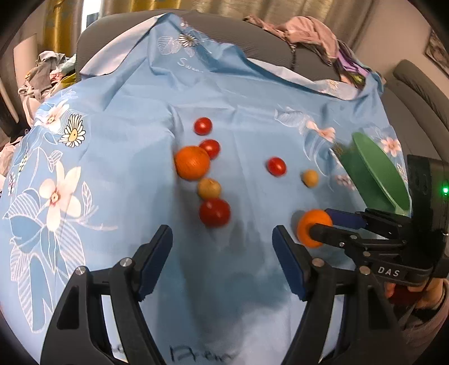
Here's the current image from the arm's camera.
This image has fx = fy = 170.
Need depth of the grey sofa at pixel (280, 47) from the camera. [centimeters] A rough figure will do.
Estimated at 45 cm.
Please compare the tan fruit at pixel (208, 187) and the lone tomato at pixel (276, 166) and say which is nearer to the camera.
The closer one is the tan fruit.
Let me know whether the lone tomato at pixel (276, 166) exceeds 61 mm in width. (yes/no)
no
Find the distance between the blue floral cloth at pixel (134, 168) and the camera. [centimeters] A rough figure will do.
I'd say 18 cm.
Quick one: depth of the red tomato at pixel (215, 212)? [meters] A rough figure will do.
Close to 0.16 m.
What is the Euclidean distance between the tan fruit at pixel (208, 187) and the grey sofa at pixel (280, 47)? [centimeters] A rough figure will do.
roughly 61 cm
